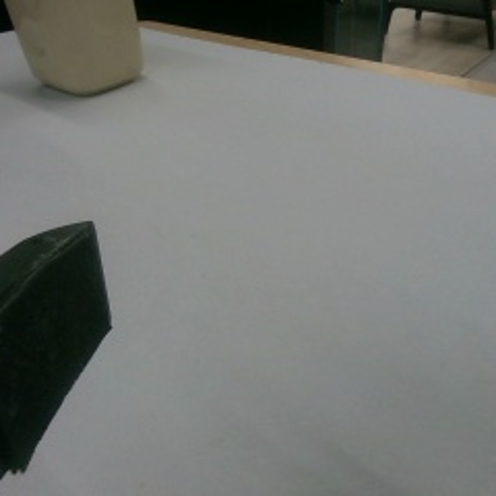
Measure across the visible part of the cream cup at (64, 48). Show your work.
Actual size ≈ 9.7 cm
Opposite edges: (21, 48), (141, 48)
Apparent size = 141 - 21 = 120 px
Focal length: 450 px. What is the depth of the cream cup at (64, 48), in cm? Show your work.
Depth = focal length · actual size / apparent size = 450 · 9.7 / 120 = 36.4 cm
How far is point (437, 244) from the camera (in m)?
0.22
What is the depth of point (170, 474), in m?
0.14
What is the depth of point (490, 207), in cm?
24.7
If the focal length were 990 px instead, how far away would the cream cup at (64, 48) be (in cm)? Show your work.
Depth = focal length · actual size / apparent size = 990 · 9.7 / 120 = 80.0 cm
